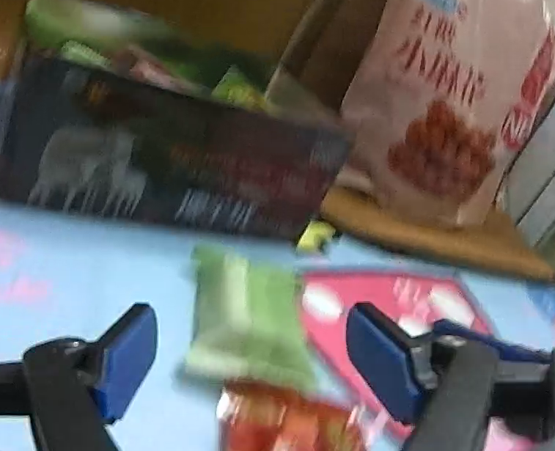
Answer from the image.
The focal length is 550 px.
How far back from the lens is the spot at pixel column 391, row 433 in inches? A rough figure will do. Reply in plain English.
Estimated at 10 inches.
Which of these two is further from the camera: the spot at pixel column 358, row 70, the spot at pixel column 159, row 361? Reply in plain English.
The spot at pixel column 358, row 70 is more distant.
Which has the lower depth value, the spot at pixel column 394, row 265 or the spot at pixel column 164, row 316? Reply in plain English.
Looks like the spot at pixel column 164, row 316.
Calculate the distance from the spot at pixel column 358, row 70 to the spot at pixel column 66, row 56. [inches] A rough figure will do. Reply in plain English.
roughly 11 inches
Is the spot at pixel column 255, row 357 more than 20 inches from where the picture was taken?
no
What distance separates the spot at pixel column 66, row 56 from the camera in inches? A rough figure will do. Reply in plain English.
That's 9 inches.
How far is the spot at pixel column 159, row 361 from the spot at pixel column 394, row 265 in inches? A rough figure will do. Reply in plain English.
~9 inches
